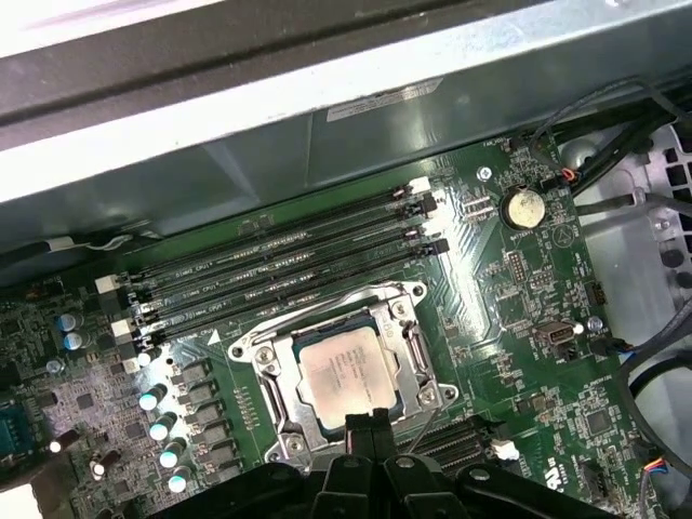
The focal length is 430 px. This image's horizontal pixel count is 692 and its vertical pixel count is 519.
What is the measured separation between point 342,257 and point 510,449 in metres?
0.12

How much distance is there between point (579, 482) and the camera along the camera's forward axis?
9.03 inches

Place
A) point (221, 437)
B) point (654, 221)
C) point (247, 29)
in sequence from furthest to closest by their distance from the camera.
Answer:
1. point (654, 221)
2. point (221, 437)
3. point (247, 29)

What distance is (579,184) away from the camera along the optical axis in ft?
0.78

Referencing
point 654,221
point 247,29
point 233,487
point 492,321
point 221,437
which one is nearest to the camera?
point 247,29

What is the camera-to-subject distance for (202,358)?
0.678ft

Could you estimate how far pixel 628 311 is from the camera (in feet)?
0.81

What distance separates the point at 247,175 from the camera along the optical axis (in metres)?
0.14

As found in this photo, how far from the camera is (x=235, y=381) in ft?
0.69

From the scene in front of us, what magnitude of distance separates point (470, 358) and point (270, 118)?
0.19m

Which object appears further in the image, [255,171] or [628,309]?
[628,309]

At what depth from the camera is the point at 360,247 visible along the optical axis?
0.697 feet

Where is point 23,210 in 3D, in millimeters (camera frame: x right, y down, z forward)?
(-85, -14, 113)

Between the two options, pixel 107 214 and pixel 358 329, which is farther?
pixel 358 329

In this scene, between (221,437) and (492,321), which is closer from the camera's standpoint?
(221,437)

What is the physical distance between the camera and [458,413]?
0.727ft

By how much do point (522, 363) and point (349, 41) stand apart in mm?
205

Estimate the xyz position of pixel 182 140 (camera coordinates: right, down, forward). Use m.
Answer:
(-0.023, -0.018, 0.062)

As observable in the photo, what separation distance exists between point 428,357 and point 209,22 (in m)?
0.18

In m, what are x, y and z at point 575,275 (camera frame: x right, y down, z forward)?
(0.124, 0.006, 0.228)

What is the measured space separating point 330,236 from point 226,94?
0.491 feet

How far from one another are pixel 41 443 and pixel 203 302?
0.328 ft

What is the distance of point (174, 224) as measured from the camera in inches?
7.45
